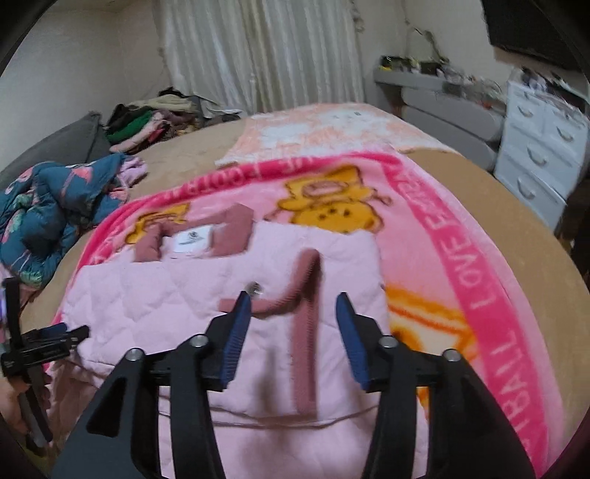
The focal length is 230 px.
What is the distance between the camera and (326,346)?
0.173 meters

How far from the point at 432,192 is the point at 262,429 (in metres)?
0.462

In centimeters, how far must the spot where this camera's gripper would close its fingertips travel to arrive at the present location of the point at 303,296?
6.8

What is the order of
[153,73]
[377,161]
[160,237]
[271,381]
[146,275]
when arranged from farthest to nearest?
[153,73], [377,161], [160,237], [146,275], [271,381]

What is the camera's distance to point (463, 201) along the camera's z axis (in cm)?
35.7

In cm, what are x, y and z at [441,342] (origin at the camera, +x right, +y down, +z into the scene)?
(16.0, 10.9, 18.8)

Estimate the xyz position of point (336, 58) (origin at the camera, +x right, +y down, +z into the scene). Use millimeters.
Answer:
(469, -2021, 1855)

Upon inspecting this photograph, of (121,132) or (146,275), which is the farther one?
(121,132)

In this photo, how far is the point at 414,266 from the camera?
27.3cm

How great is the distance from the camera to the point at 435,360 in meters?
0.066

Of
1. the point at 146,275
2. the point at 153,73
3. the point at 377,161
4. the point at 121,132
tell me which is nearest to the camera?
the point at 146,275

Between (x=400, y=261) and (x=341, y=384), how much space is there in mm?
193

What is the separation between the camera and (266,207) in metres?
0.441

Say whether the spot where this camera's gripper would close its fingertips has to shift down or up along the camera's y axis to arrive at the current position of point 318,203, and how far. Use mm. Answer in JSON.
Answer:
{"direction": "up", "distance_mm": 108}

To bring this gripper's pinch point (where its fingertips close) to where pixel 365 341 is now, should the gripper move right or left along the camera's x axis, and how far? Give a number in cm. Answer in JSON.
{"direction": "right", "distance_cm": 2.7}

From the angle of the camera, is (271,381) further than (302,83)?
No

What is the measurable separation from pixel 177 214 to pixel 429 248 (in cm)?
52.6

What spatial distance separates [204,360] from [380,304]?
0.171 m

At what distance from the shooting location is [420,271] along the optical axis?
0.265 metres

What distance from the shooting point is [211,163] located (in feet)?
2.463

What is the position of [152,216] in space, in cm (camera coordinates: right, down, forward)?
(-36.6, -6.5, 50.1)

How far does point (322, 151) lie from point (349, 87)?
2.145 meters

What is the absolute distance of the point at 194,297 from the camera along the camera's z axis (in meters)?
0.213

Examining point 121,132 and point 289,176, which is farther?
point 121,132

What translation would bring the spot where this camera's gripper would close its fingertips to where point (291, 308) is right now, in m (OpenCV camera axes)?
(-0.003, 0.021, 0.061)

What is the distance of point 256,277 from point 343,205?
0.752ft

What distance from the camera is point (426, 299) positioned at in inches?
9.18
